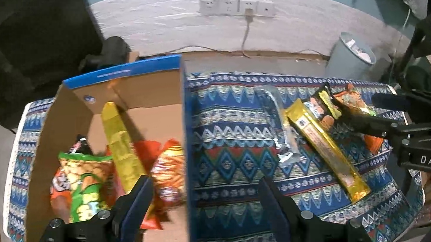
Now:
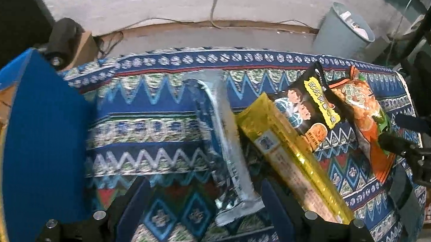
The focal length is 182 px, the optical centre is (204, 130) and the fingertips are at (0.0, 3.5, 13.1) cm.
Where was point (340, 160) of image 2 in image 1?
[344, 142]
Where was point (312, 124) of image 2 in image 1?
[324, 116]
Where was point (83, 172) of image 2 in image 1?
[191, 141]
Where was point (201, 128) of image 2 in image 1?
[266, 117]
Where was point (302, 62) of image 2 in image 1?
[317, 82]
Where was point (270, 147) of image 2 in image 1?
[304, 125]
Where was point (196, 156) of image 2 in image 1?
[265, 131]
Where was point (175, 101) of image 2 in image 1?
[250, 102]
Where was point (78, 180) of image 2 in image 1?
[189, 146]
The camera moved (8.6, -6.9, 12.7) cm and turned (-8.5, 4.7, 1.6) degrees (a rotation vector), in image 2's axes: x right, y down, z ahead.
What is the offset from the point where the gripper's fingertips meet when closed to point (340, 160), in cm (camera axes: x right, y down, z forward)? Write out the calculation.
Same point in image 1: (344, 142)
Lens distortion: too large to triangulate
Depth by eye ≈ 19.2 cm
Right of the camera ≈ 18.1 cm
Down from the camera ≈ 4.1 cm
From the fingertips = (right, down, depth) - fingertips = (18.1, 4.1, 19.2) - (0.0, 3.5, 13.1) = (18.1, 0.6, 6.1) cm
Between the fingers? no
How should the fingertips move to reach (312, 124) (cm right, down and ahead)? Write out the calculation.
Same point in image 1: (324, 116)
Lens distortion: too large to triangulate
Depth by eye ≈ 17.0 cm
Right of the camera ≈ 11.5 cm
Down from the camera ≈ -0.7 cm
From the fingertips = (right, down, depth) - fingertips = (11.5, -0.7, 17.0) - (0.0, 3.5, 13.1) = (11.5, -4.2, 3.9) cm
Between the fingers? no
